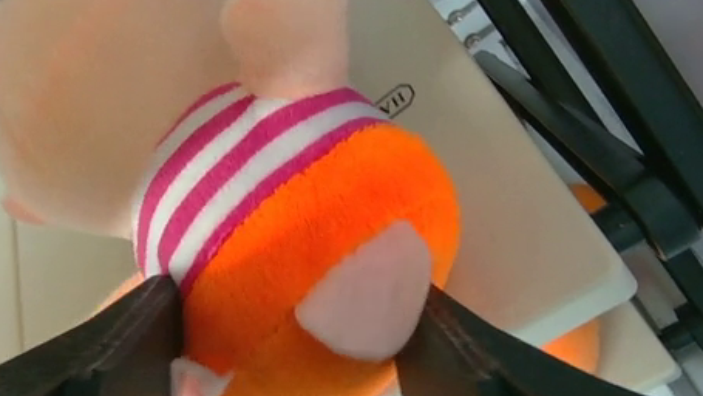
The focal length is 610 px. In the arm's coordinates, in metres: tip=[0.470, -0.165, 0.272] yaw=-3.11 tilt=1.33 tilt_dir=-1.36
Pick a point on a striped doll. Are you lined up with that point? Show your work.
Striped doll: at (261, 189)
Spot straight below the gripper: (277, 280)
Error right in the image ≈ 0.016 m (as if seen from straight overhead; perspective puts the point's pixel left of the landing spot)
Error up in the image ≈ 0.009 m
Image right, in the arm's axes = (cos(yaw), sin(yaw)) = (cos(-3.11), sin(-3.11)) = (-1.000, -0.032)
Image up, in the arm's axes = (-sin(yaw), cos(yaw)) = (0.032, -1.000)
Move = error right × image right + error up × image up = 0.016 × (-1.000, -0.032) + 0.009 × (0.032, -1.000) = (-0.016, -0.010) m
Goal = tip + move = (0.470, -0.165) + (-0.016, -0.010) = (0.454, -0.175) m
Length of the move = √((-0.016)² + (-0.010)²) = 0.019 m
Lined up (within 0.02 m)? 0.019 < 0.02, so yes
